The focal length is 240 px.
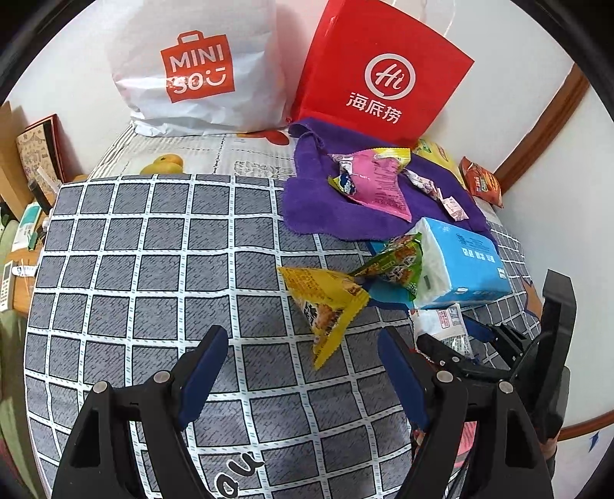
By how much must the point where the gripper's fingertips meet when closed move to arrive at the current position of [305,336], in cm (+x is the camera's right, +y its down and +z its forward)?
(0.2, 1.9, 5.0)

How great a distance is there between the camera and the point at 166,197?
19.6cm

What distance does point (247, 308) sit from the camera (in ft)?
0.577

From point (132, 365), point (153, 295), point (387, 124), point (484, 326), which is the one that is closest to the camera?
point (132, 365)

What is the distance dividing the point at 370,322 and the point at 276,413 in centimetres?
11.2

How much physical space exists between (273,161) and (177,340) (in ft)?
0.798

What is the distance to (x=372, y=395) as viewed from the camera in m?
0.166

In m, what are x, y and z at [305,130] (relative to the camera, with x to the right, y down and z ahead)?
(0.003, -0.201, 0.305)

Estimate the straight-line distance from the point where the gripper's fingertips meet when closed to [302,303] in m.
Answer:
0.036

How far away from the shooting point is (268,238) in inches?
8.37

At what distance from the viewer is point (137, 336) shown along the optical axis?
0.451ft

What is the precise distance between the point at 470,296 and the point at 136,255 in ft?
1.091

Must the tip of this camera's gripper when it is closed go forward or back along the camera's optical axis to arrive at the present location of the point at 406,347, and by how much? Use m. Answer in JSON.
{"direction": "back", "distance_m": 0.039}

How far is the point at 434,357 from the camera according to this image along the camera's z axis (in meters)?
0.175

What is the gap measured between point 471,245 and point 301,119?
308mm

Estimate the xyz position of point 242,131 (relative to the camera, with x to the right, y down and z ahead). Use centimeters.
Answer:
(-9.0, -20.4, 30.3)

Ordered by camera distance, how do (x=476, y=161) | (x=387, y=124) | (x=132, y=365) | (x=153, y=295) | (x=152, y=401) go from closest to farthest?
(x=152, y=401), (x=132, y=365), (x=153, y=295), (x=387, y=124), (x=476, y=161)

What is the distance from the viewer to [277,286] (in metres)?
0.197

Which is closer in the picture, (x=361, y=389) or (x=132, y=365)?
(x=132, y=365)

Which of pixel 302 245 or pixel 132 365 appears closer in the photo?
pixel 132 365

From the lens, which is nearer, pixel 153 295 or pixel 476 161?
pixel 153 295

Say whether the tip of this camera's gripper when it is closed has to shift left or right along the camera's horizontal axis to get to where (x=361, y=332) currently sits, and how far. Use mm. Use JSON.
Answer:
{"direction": "right", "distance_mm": 51}

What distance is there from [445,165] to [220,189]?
0.466m

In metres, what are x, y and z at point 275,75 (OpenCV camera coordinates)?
(-0.038, -0.262, 0.243)

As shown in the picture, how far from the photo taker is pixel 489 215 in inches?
18.14

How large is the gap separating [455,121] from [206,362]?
2.166 ft

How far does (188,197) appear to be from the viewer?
8.06 inches
